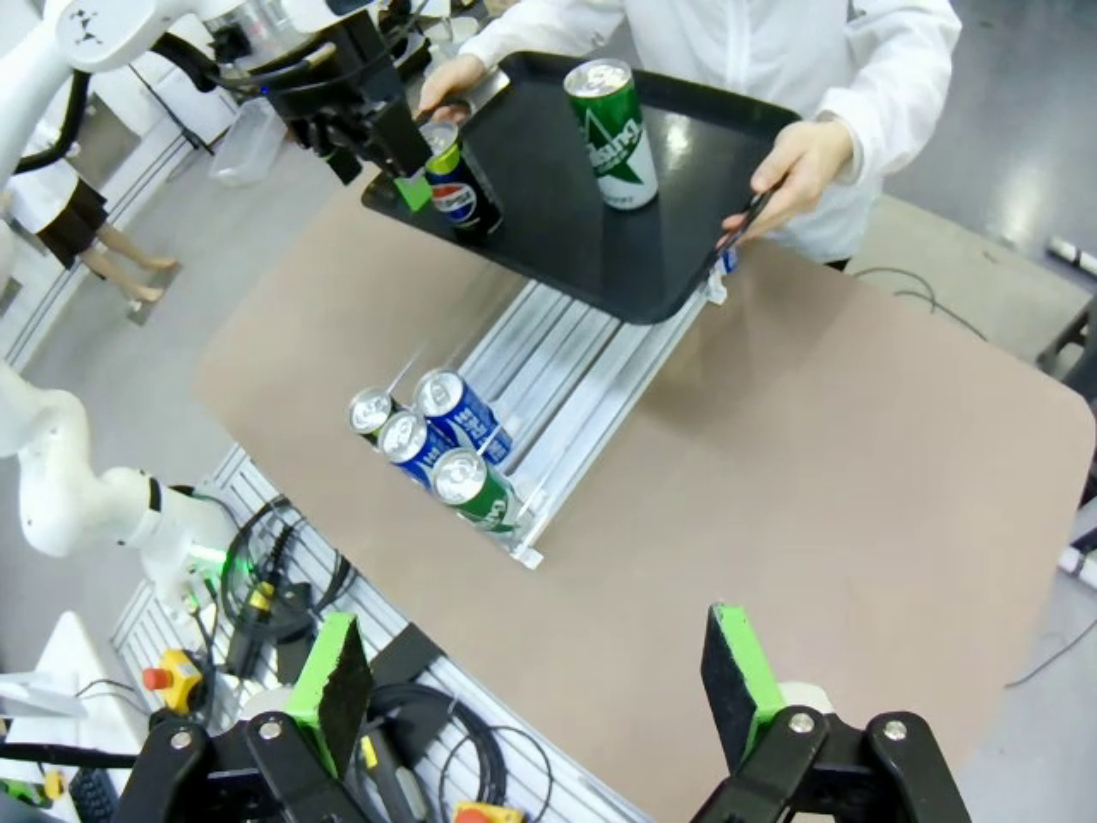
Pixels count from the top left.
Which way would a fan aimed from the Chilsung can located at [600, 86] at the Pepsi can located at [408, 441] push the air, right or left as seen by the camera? Left.
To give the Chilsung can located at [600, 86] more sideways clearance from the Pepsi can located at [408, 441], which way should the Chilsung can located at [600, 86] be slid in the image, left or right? Right.
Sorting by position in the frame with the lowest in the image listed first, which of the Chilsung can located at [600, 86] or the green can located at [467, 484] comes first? The green can.
